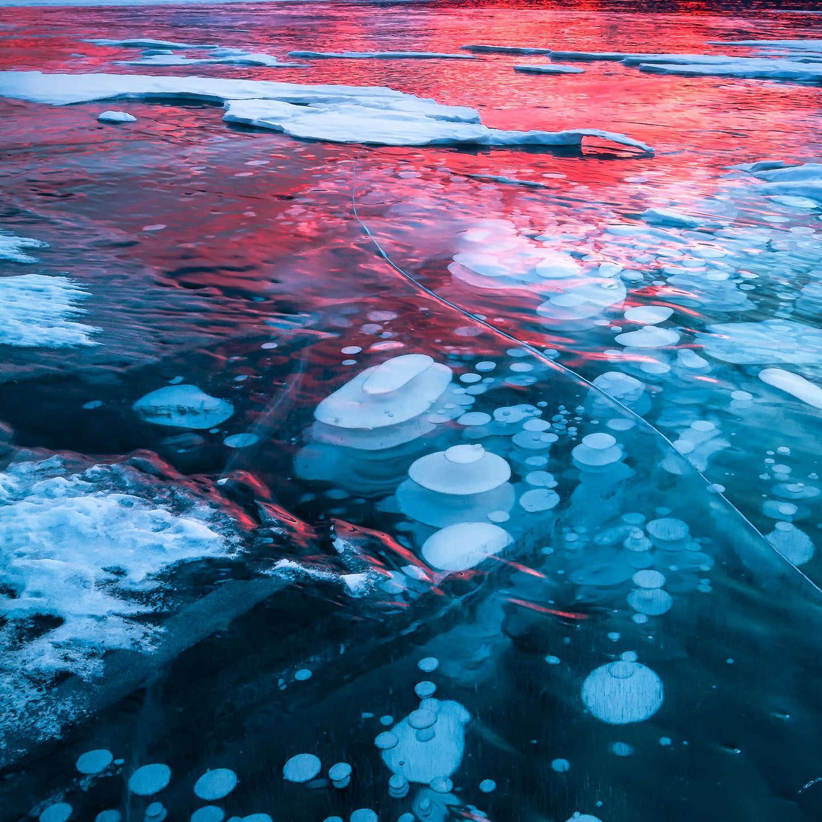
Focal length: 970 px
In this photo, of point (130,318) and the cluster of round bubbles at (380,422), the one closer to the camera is the cluster of round bubbles at (380,422).
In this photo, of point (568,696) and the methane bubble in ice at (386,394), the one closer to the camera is point (568,696).
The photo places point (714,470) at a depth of 2.29 metres.
